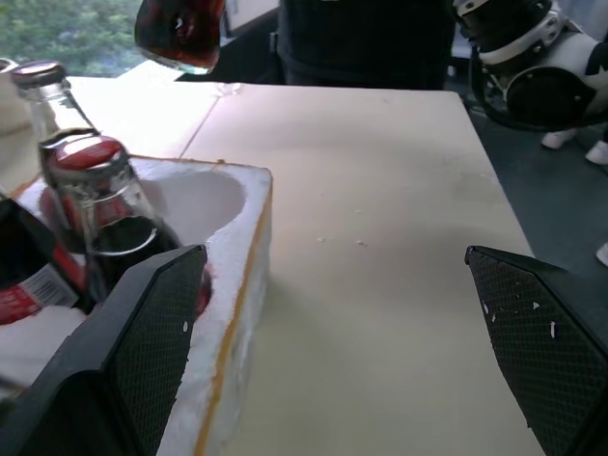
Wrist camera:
I'm wondering how far point column 194, row 412 is from point column 288, row 285. Use cm.
Answer:
Just about 16.8 centimetres.
Tell me the distance between the camera and point column 194, row 412. Use cm.
Answer:
Roughly 15.0 centimetres from the viewpoint.
Along the viewing direction, how far away is point column 288, row 285 in cm?
Answer:
31.3 centimetres, roughly.
What is the depth value of point column 566, row 281 in cm?
Answer:
Maybe 7.1 centimetres.
How far off is point column 190, row 198 from whoever took this picture in cm?
Answer:
That's 26.6 centimetres.
Which is the more distant of point column 381, row 256 and point column 154, row 305?
Answer:
Point column 381, row 256, it's more distant.
Point column 566, row 281 and point column 154, row 305: distance in cm?
Answer:
I'd say 7.8 centimetres.
What's the range from the camera to point column 150, row 293 in cm?
Answer:
It's 6.9 centimetres away.
